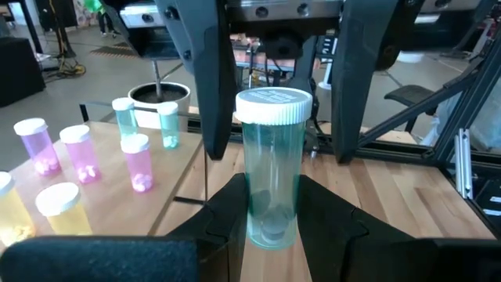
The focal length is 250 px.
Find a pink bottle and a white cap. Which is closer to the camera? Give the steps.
Pink bottle: pixel (30, 128), depth ≈ 27.2 cm
White cap: pixel (270, 106), depth ≈ 8.3 cm
Depths: 8.3 < 27.2
Answer: white cap
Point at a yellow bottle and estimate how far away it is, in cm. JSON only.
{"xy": [58, 204], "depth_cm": 18.4}
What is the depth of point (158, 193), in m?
0.283
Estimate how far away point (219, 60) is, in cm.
10.4
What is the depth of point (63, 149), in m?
0.340
